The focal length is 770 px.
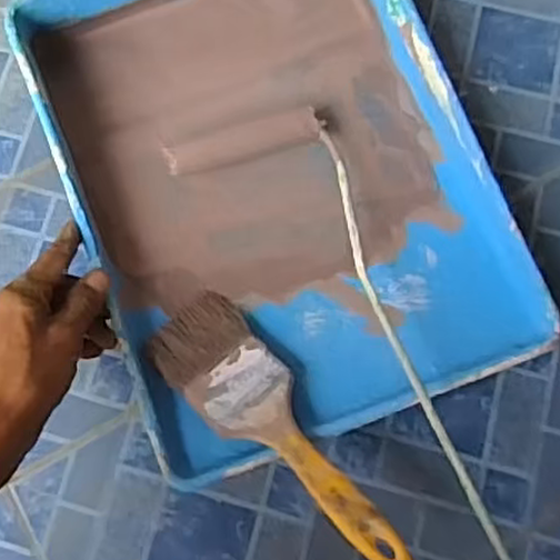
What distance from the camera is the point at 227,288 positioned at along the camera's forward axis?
0.554 metres

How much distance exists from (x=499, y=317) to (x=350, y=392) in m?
0.114

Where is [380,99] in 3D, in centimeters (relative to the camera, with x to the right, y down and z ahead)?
(7.5, -13.6, 58.7)

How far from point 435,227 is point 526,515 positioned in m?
0.206

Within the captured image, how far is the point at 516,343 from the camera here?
54.2 cm

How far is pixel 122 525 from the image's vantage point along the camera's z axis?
1.799ft

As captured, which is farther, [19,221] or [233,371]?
[19,221]

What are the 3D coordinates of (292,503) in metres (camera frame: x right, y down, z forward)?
(0.007, 0.154, 0.556)

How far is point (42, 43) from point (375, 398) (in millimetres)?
363

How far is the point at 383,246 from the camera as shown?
22.07 inches

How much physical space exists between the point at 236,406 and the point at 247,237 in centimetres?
12.7

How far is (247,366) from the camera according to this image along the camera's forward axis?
0.515 m

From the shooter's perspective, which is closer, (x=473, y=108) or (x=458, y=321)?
(x=458, y=321)

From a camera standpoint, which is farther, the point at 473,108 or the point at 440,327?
the point at 473,108

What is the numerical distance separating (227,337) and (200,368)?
2.7cm

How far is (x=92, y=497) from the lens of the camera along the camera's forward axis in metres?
0.549

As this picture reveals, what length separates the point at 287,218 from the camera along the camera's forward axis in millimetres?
567

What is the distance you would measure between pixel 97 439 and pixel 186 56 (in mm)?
301

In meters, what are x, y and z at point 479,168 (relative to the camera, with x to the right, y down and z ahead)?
(0.134, -0.076, 0.539)

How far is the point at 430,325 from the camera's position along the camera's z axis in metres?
0.549

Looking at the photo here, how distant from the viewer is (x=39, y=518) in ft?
1.780
